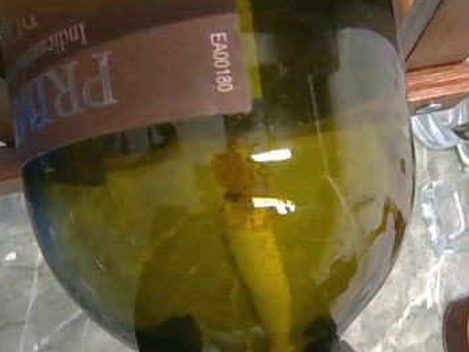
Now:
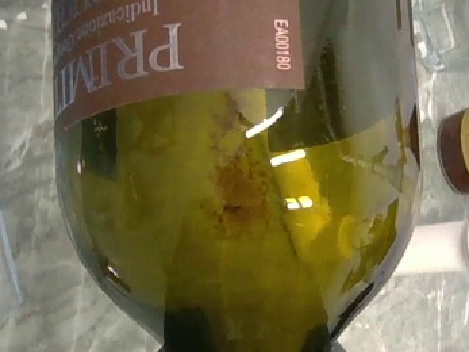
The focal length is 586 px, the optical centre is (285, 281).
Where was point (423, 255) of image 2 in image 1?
out of view
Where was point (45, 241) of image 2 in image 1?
out of view
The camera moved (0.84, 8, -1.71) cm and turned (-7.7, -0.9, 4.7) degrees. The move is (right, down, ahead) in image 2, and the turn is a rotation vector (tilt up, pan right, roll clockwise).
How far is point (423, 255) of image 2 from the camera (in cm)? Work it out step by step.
Same point in image 1: out of view, so can't triangulate
Depth ≈ 29.5 cm
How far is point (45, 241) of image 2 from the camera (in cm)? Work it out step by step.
Same point in image 1: out of view, so can't triangulate
Depth ≈ 24.7 cm
